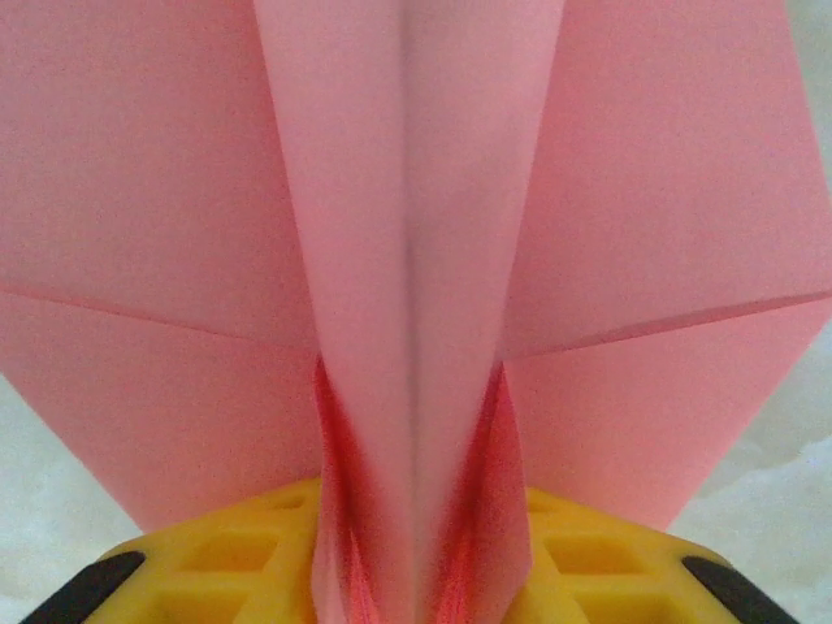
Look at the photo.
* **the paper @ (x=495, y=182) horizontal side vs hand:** right
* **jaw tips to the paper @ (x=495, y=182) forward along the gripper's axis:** 0.7 centimeters
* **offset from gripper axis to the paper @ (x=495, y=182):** right: 1.2 centimeters / up: 5.7 centimeters
